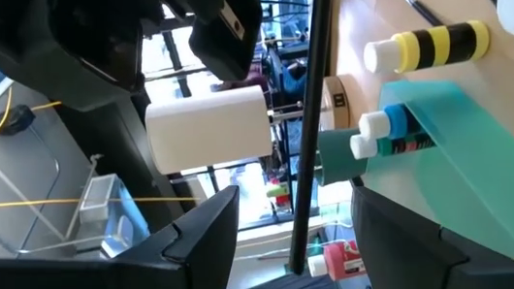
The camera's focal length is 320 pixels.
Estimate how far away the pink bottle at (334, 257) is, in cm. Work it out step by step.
Real size: about 4.7 cm
Opposite edges: (331, 245), (340, 279)
Size in the image = sqrt((340 - 331)^2 + (279 - 245)^2) = 35 px
Distance = focal length * real size / size in the image = 320 * 4.7 / 35 = 43.0 cm
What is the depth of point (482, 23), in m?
0.263
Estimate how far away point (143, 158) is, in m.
3.752
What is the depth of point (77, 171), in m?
3.470
